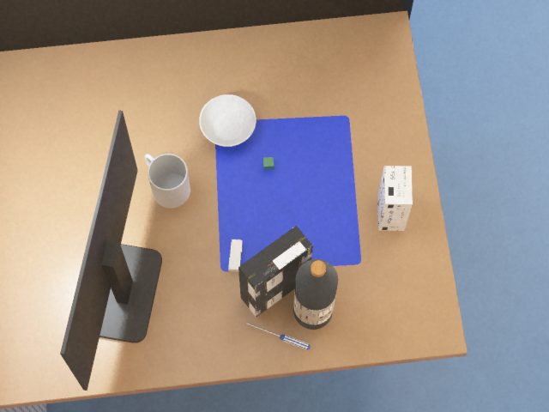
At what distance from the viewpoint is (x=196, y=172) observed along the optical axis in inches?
113.59

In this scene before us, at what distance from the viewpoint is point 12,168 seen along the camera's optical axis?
2.887 meters

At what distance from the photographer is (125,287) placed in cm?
269.6

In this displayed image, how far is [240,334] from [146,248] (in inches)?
11.52

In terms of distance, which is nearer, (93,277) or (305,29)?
(93,277)

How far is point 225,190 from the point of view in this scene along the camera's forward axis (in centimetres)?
286.9

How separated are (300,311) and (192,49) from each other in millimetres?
740

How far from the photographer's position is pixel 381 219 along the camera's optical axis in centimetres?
276.6

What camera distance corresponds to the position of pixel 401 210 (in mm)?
2714

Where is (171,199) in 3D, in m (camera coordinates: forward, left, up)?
(2.803, 0.234, 0.015)

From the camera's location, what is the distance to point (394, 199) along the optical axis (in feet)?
8.789

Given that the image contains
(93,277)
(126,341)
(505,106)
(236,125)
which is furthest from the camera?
(505,106)

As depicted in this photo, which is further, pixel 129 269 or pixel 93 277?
pixel 129 269

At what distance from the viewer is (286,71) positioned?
2.980 m

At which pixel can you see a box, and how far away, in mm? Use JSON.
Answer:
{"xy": [395, 198], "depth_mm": 2680}

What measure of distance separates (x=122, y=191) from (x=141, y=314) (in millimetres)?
305

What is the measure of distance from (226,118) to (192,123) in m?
0.082

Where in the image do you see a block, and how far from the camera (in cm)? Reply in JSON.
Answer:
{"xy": [235, 255], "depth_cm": 279.4}

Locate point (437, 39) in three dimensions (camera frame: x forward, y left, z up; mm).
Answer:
(3969, -524, 532)
